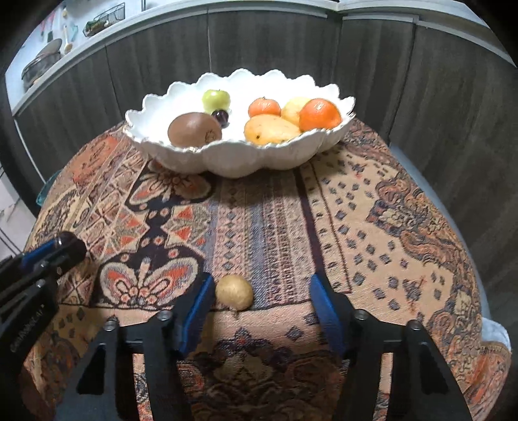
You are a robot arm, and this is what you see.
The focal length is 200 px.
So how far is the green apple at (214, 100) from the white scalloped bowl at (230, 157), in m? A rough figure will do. 0.19 m
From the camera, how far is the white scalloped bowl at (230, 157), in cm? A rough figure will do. 13 cm
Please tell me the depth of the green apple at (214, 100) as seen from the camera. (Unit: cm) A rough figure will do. 25 cm
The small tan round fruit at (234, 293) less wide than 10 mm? no
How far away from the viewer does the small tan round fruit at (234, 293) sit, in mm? 111 mm
